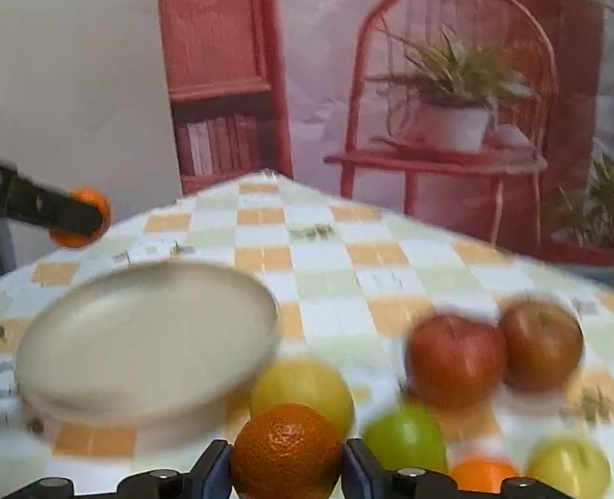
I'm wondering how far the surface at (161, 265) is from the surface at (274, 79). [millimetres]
About 549 millimetres.
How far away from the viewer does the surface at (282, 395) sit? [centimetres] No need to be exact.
About 24 centimetres.
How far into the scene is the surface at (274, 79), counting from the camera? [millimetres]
About 862 millimetres.
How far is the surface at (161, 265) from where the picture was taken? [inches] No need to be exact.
About 17 inches.
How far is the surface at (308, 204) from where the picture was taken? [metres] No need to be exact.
About 0.61 metres.
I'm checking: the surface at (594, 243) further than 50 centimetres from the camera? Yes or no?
Yes.
